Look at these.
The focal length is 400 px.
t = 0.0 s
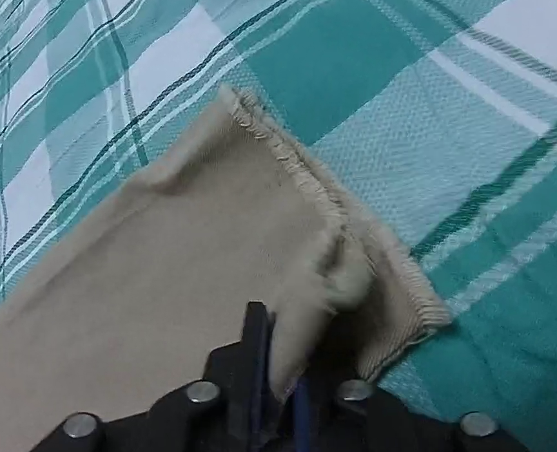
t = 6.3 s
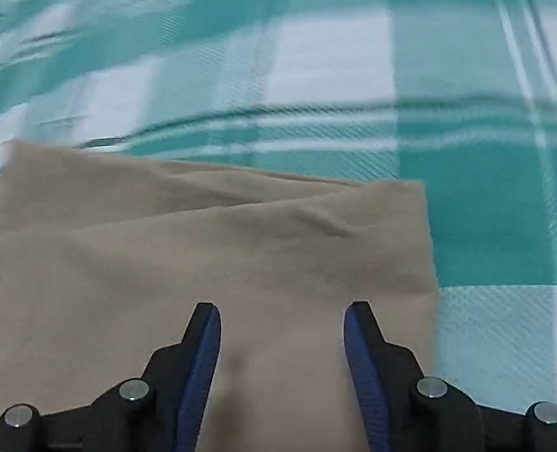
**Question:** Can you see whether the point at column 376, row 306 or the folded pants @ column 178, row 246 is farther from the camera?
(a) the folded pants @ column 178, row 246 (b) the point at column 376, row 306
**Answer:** a

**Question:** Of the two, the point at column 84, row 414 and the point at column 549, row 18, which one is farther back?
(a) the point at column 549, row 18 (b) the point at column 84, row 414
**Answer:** a

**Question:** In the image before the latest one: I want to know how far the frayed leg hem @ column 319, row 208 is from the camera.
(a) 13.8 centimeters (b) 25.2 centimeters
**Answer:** a

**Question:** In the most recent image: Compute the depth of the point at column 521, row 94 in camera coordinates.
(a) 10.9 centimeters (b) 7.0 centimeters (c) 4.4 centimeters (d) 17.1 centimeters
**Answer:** d

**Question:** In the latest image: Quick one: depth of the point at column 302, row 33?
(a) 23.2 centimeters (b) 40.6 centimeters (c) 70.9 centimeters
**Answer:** a

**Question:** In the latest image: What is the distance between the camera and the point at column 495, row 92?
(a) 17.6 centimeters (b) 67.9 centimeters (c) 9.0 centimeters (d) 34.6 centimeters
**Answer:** a

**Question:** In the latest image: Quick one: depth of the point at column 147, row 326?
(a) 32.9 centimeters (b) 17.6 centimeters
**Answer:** b

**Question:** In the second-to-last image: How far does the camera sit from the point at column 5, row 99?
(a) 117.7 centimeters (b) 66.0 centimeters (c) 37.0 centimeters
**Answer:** c

